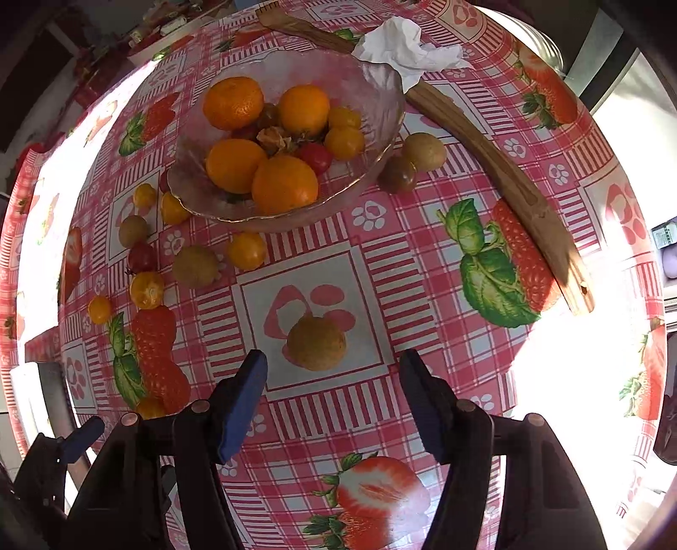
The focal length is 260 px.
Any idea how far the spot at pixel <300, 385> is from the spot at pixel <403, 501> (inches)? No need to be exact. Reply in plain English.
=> As the crow flies, the spot at pixel <300, 385> to the spot at pixel <403, 501> is 4 in.
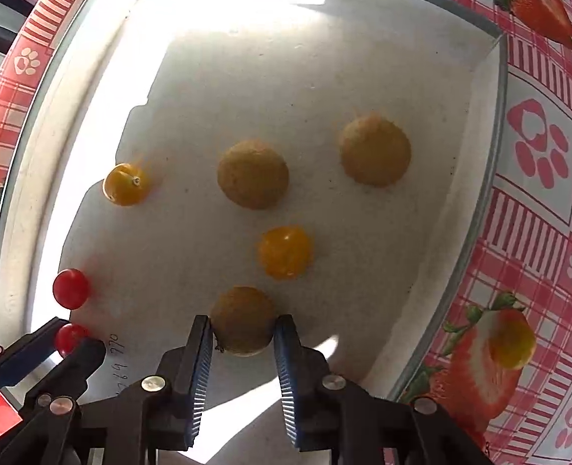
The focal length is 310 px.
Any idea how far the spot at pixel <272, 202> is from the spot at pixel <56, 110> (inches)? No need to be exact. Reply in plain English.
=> As the crow flies, the spot at pixel <272, 202> to the spot at pixel <56, 110> is 5 in.
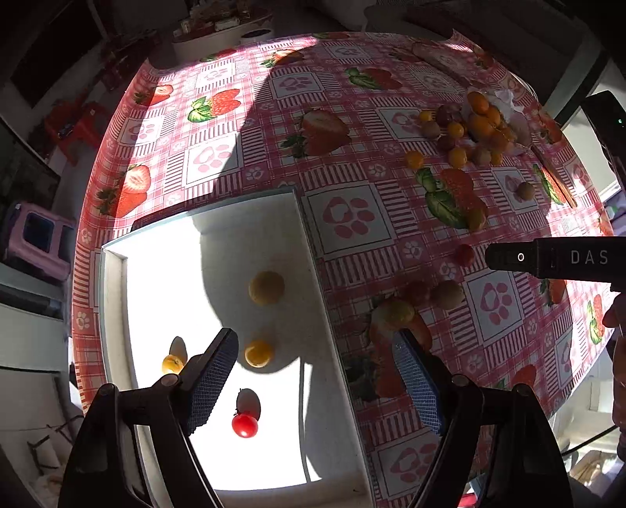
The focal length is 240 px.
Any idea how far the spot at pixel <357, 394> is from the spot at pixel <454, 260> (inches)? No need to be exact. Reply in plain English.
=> As the crow flies, the spot at pixel <357, 394> to the spot at pixel <454, 260> is 6 in.
